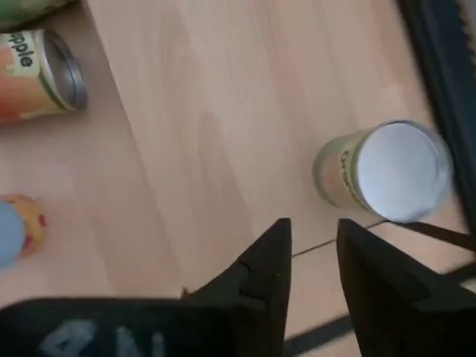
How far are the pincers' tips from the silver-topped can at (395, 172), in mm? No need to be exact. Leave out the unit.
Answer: 125
